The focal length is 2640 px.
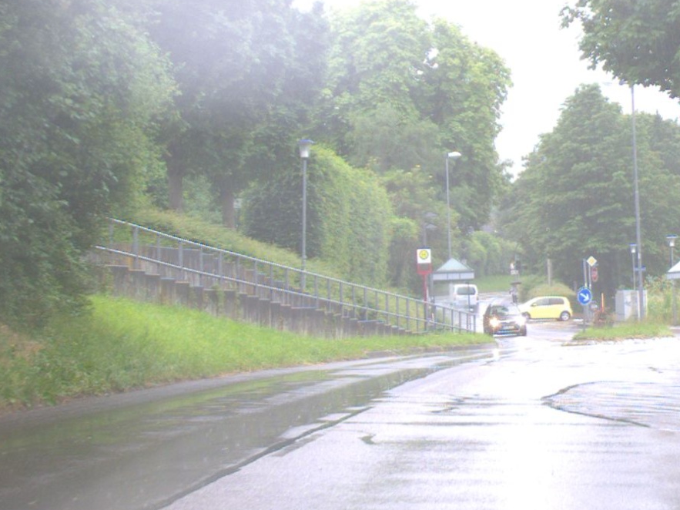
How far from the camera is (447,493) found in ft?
48.8

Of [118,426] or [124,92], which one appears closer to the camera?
[118,426]

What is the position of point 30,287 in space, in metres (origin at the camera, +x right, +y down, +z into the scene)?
(-3.59, 0.38, 30.83)

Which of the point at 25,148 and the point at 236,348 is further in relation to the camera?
the point at 236,348

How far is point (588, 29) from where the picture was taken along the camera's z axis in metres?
34.4

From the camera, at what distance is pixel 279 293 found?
5452 cm

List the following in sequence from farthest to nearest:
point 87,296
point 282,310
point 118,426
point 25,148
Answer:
1. point 282,310
2. point 87,296
3. point 118,426
4. point 25,148

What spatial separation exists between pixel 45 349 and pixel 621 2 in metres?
8.38

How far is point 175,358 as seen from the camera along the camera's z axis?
111ft

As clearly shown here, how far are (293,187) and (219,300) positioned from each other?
3033 cm

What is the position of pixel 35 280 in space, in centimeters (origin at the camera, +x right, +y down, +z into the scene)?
(-359, 29, 3138)

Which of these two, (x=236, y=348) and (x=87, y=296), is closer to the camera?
(x=87, y=296)

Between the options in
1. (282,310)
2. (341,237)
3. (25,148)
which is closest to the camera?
(25,148)

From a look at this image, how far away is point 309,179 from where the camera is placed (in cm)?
7948

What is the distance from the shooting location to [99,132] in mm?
31610

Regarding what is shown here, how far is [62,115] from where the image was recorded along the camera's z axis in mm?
29164

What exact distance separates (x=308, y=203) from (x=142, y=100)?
46.7 metres

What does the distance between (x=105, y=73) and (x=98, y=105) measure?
1592 millimetres

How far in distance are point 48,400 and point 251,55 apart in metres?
27.3

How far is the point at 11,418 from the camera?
24.2 meters

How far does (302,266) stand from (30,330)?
37.9m

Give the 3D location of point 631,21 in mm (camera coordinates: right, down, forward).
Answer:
(3573, -2836, 32173)

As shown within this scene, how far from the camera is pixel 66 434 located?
28.6m
